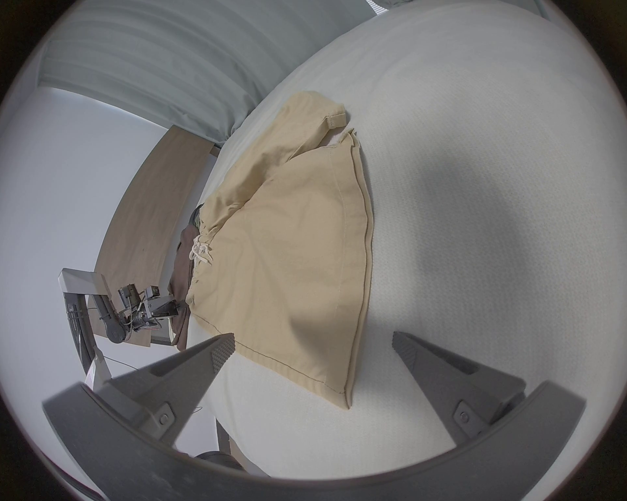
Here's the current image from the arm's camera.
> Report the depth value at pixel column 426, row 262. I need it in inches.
~3.4 in.
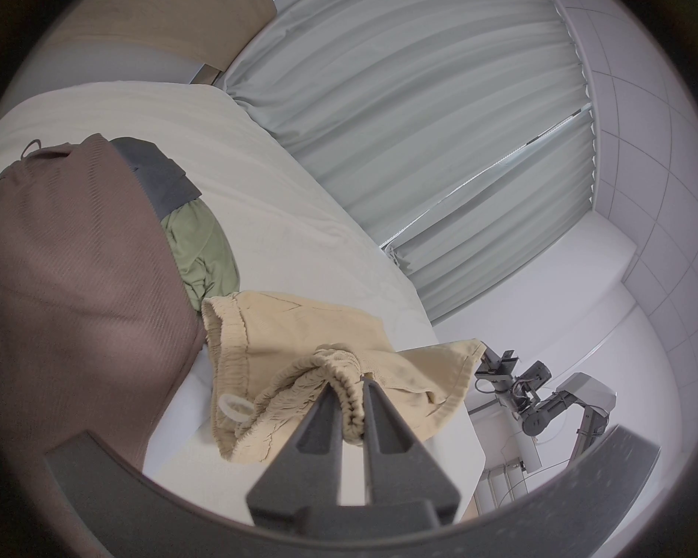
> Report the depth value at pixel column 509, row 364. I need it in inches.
~12.9 in.
